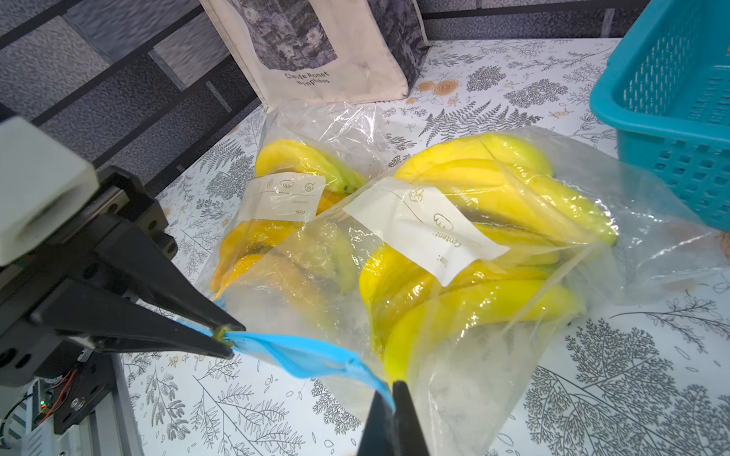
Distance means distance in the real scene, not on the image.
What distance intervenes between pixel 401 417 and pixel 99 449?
1.390 feet

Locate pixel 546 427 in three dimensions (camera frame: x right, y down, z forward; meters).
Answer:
(0.123, 0.126, 0.184)

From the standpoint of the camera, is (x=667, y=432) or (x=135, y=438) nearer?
(x=667, y=432)

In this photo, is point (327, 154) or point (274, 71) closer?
point (327, 154)

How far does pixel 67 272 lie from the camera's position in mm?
138

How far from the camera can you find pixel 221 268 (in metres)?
0.361

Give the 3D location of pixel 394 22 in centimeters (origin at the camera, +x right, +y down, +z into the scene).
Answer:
(5.1, -31.7, 48.3)

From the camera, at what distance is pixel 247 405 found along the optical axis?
11.22 inches

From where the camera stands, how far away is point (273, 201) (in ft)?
1.074

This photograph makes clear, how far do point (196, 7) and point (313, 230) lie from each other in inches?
24.85

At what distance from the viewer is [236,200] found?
0.512 meters

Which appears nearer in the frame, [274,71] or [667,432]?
[667,432]

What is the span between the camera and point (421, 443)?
6.7 centimetres

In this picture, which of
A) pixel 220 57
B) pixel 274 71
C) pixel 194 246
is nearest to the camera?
pixel 194 246

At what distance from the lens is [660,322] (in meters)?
0.188

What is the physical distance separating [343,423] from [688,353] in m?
0.251

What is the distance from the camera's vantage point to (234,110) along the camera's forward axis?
2.466ft

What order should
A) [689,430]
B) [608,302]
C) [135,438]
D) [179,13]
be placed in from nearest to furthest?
[689,430] → [608,302] → [135,438] → [179,13]

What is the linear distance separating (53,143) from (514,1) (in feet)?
1.940

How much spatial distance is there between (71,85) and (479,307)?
29.93 inches

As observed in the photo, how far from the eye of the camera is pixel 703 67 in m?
0.282

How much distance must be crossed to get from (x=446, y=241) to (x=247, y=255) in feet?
0.773

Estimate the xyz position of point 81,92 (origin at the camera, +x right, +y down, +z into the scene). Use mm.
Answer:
(-513, -229, 573)
